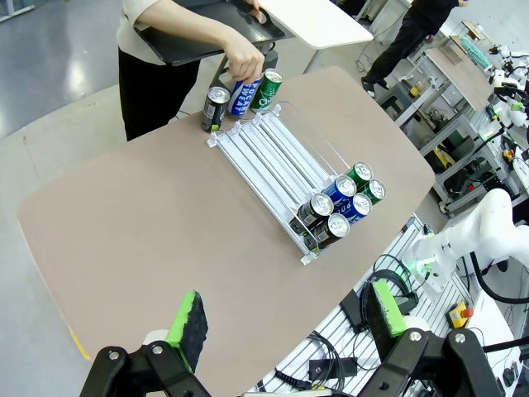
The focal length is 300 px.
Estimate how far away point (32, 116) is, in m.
1.470
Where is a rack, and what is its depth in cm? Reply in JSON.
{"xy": [279, 167], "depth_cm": 75.7}
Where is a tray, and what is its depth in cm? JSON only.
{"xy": [175, 50], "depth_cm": 64.6}
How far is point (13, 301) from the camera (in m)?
1.038
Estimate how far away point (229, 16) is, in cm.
78.4
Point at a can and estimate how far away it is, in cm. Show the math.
Position in the image: (217, 98)
Endpoints: (204, 106), (224, 112)
Size in pixels = √((224 − 204)² + (112 − 106)²) = 21 px
Physical size ≈ 4.9 cm
Depth = focal length × physical size / size in pixels = 300 × 4.9 / 21 = 70.0 cm
